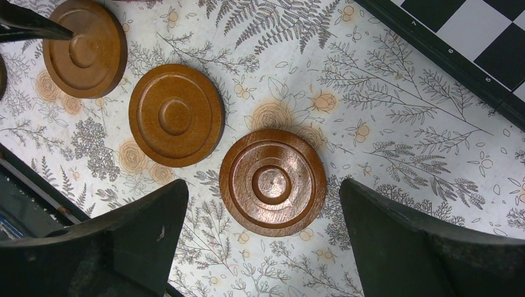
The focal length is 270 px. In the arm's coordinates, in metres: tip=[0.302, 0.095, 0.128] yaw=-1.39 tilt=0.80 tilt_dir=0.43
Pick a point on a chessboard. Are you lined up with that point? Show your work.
Chessboard: at (465, 32)
Going straight down, the gripper lands at: (294, 158)
Offset right in the image ~ 0.135 m
Offset up in the image ~ 0.102 m
Image right, in the arm's axes = (cos(yaw), sin(yaw)) = (cos(-1.39), sin(-1.39)) = (0.180, -0.984)
Image up, in the arm's axes = (-sin(yaw), cos(yaw)) = (0.984, 0.180)
Move = offset right * image right + offset up * image up = 0.135 * (0.180, -0.984) + 0.102 * (0.984, 0.180) = (0.125, -0.114) m
Target = tip + move = (0.302, 0.095) + (0.125, -0.114) = (0.427, -0.019) m
Length of the move = sqrt(0.125**2 + (-0.114)**2) = 0.169 m
Lined up (within 0.02 m)? 0.169 >= 0.02, so no
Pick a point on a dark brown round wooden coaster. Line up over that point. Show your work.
Dark brown round wooden coaster: at (176, 102)
Going straight down, the gripper lands at: (294, 158)
Offset right in the image ~ -0.127 m
Offset up in the image ~ 0.057 m
Image right, in the arm's axes = (cos(yaw), sin(yaw)) = (cos(-1.39), sin(-1.39)) = (0.180, -0.984)
Image up, in the arm's axes = (-sin(yaw), cos(yaw)) = (0.984, 0.180)
Move = offset right * image right + offset up * image up = -0.127 * (0.180, -0.984) + 0.057 * (0.984, 0.180) = (0.033, 0.135) m
Target = tip + move = (0.302, 0.095) + (0.033, 0.135) = (0.335, 0.230) m
Length of the move = sqrt(0.033**2 + 0.135**2) = 0.139 m
Lined up before the move (within 0.02 m)? 0.139 >= 0.02, so no
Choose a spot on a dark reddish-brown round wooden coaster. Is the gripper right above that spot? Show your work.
Dark reddish-brown round wooden coaster: at (272, 177)
Going straight down, the gripper lands at: (294, 158)
Offset right in the image ~ -0.022 m
Offset up in the image ~ -0.020 m
Image right, in the arm's axes = (cos(yaw), sin(yaw)) = (cos(-1.39), sin(-1.39)) = (0.180, -0.984)
Image up, in the arm's axes = (-sin(yaw), cos(yaw)) = (0.984, 0.180)
Move = offset right * image right + offset up * image up = -0.022 * (0.180, -0.984) + (-0.020) * (0.984, 0.180) = (-0.024, 0.018) m
Target = tip + move = (0.302, 0.095) + (-0.024, 0.018) = (0.278, 0.113) m
Length of the move = sqrt((-0.024)**2 + 0.018**2) = 0.030 m
Lined up (within 0.02 m)? 0.030 >= 0.02, so no
